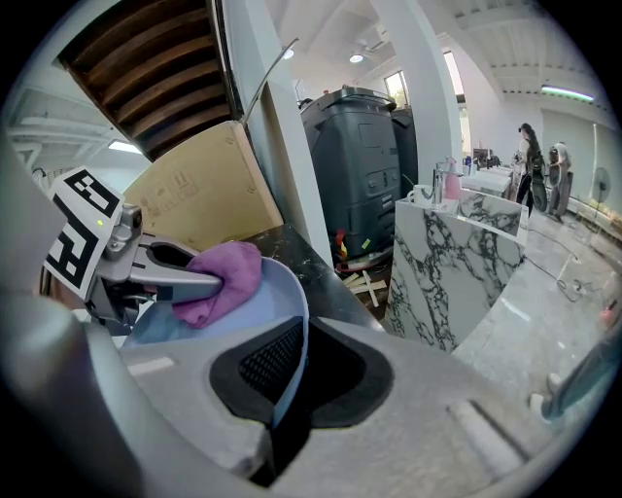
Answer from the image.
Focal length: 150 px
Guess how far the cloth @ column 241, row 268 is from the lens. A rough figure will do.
about 6 inches
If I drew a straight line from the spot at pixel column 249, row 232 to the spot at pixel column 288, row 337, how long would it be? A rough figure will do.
about 14 inches
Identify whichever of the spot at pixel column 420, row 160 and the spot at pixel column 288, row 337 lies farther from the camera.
the spot at pixel column 420, row 160
